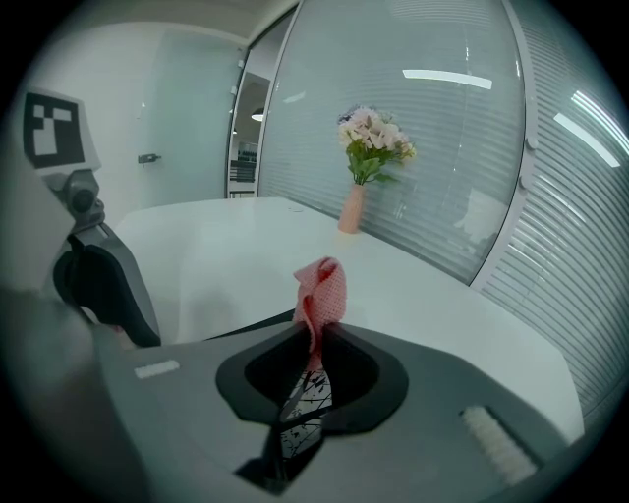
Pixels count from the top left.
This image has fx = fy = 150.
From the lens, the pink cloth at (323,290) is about 10 cm away.
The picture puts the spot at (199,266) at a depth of 18 cm.
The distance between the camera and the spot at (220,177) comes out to 138 cm.
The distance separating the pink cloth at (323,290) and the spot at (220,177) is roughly 185 cm.
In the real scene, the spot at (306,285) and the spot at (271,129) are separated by 92 cm, point to point.
